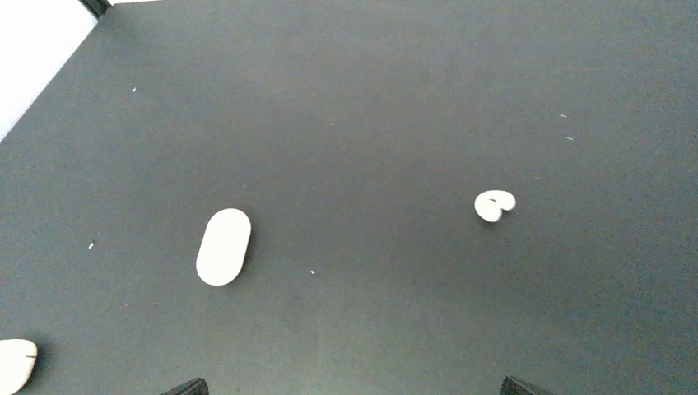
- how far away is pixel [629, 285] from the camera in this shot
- 9.1 in
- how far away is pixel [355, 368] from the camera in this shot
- 9.8 in
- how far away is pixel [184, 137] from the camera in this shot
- 16.0 in
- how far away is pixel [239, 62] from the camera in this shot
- 17.6 in
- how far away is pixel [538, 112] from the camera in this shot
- 12.1 in
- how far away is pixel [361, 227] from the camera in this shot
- 11.7 in
